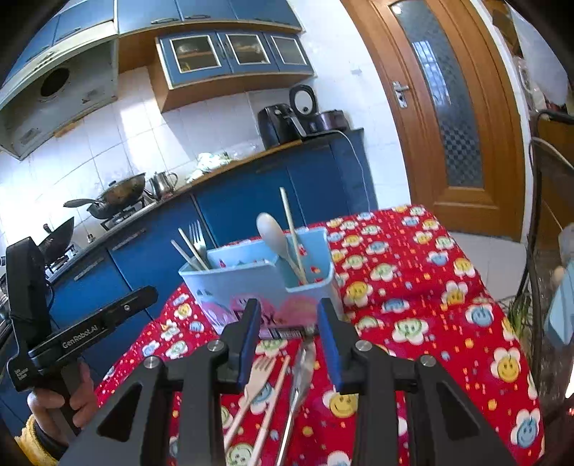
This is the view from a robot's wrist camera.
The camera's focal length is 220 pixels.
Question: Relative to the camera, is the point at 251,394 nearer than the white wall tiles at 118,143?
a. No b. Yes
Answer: b.

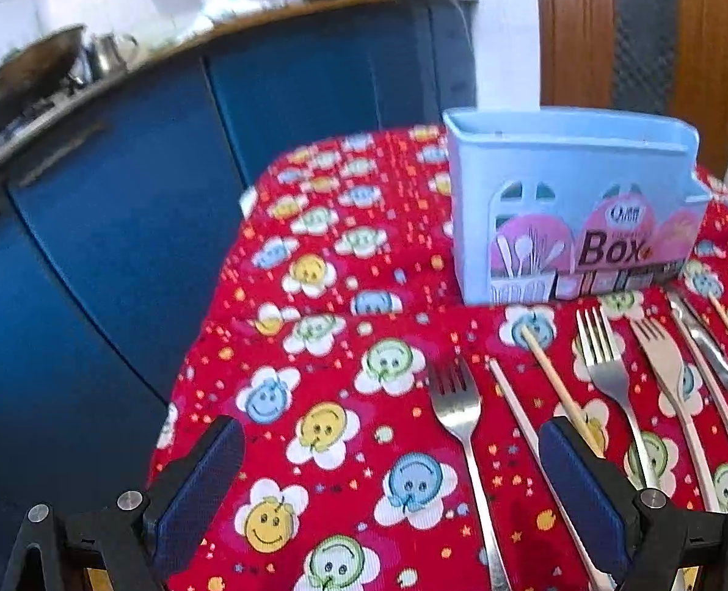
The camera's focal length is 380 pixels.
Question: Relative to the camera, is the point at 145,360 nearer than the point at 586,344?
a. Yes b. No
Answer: b.

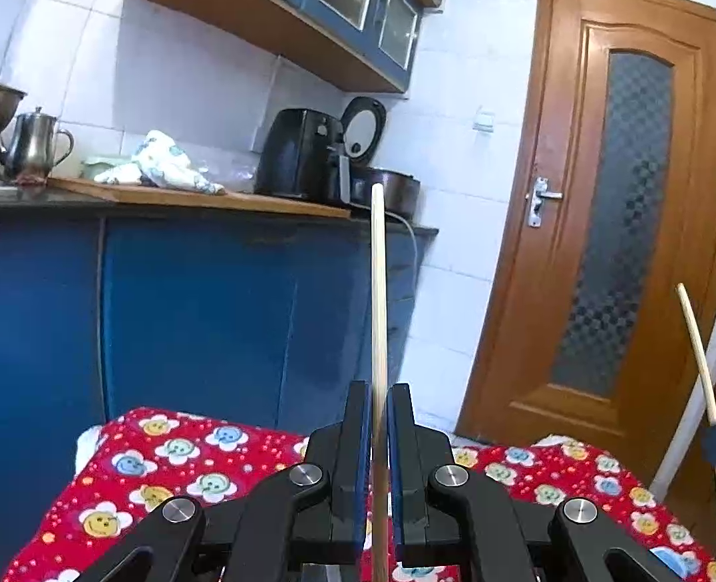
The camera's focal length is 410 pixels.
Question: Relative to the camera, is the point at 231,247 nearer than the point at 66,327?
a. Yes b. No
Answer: b.

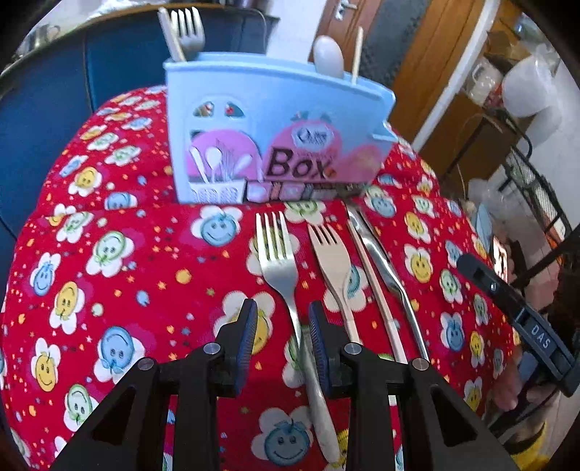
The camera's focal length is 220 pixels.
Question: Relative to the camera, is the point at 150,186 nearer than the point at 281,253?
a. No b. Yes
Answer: a.

